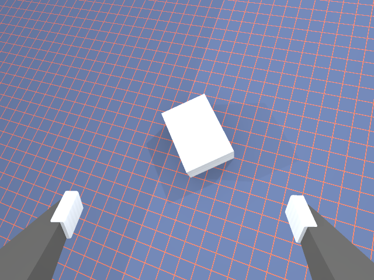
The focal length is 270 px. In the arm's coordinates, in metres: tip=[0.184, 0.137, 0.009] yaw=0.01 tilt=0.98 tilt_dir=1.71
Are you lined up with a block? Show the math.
Block: pixel (198, 136)
Going straight down, the gripper lands at: (201, 211)
Offset right in the picture ~ 0.000 m
Offset up in the picture ~ 0.048 m
Picture right, in the arm's axes = (cos(yaw), sin(yaw)) = (cos(0.01), sin(0.01)) = (1.000, 0.010)
Picture up, in the arm's axes = (-sin(yaw), cos(yaw)) = (-0.010, 1.000)
Move = offset right * picture right + offset up * picture up = 0.000 * (1.000, 0.010) + 0.048 * (-0.010, 1.000) = (0.000, 0.048) m
New position = tip + move = (0.184, 0.137) + (0.000, 0.048) = (0.184, 0.185) m
Length of the move = sqrt(0.000**2 + 0.048**2) = 0.048 m
Lined up (within 0.02 m)? 0.048 >= 0.02, so no
